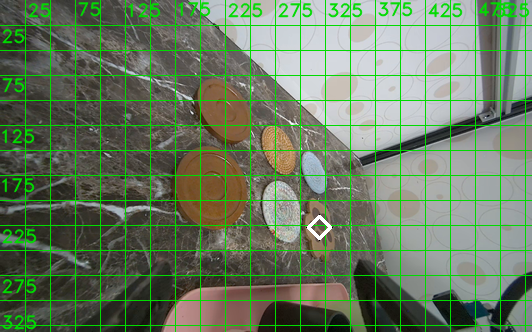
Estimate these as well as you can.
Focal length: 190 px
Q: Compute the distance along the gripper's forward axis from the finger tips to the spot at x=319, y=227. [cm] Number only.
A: 25.4
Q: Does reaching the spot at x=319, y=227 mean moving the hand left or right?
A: right
